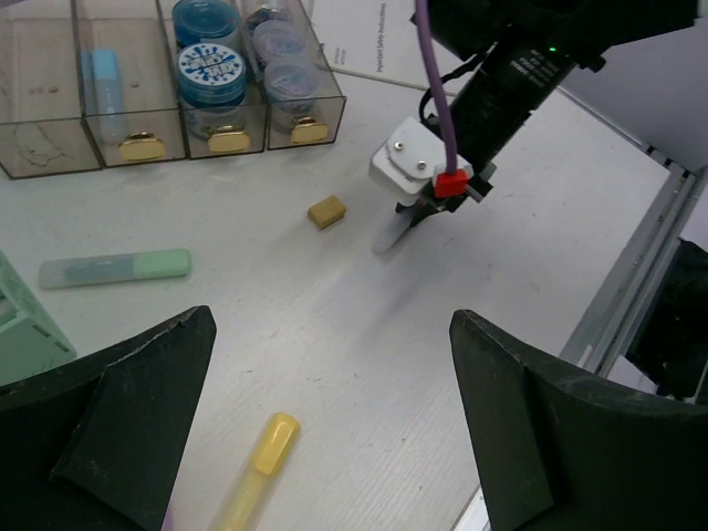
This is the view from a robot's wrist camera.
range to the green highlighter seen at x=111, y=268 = 361mm
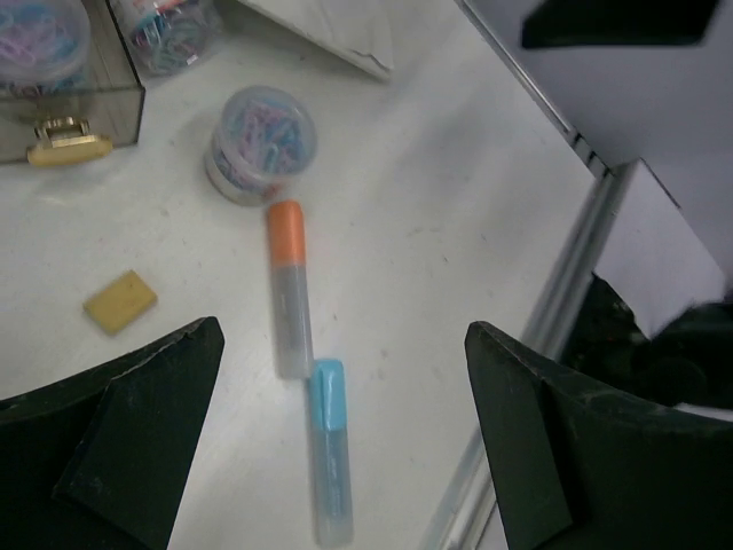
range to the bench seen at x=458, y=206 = 392mm
